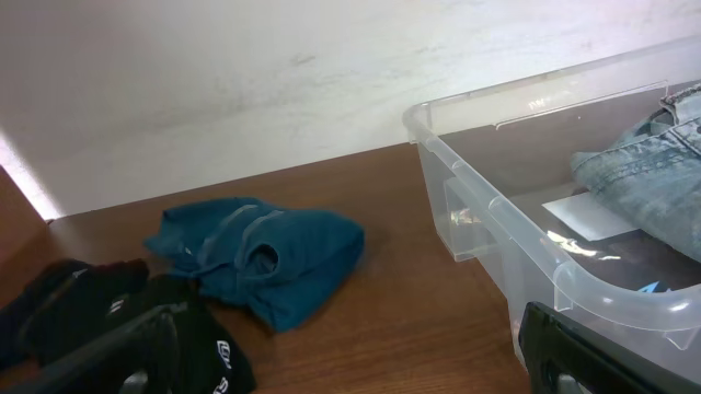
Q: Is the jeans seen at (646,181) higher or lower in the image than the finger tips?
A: The jeans seen at (646,181) is higher in the image.
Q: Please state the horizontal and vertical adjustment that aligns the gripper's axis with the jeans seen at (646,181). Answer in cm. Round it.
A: It's 26 centimeters right and 5 centimeters down in the gripper's frame.
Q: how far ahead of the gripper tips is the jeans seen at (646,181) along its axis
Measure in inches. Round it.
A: About 8 inches.
